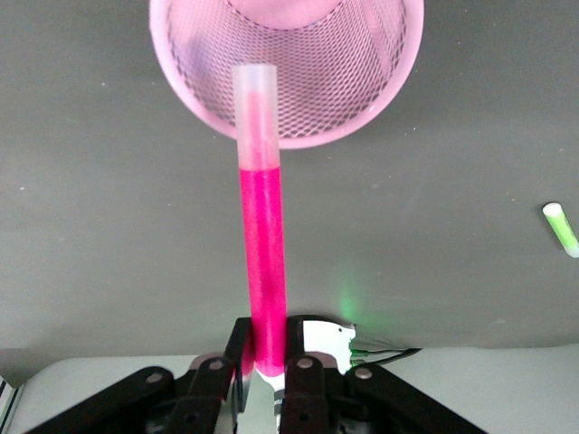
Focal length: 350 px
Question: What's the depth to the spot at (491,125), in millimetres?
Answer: approx. 272 millimetres

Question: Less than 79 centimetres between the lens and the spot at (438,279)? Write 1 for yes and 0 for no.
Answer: 1

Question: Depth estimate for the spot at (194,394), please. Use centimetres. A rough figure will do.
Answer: approx. 10 centimetres

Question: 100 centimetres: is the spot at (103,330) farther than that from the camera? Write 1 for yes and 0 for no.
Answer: 0

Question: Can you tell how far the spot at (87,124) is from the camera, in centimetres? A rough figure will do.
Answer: approx. 26 centimetres

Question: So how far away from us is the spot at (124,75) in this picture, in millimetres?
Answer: approx. 229 millimetres

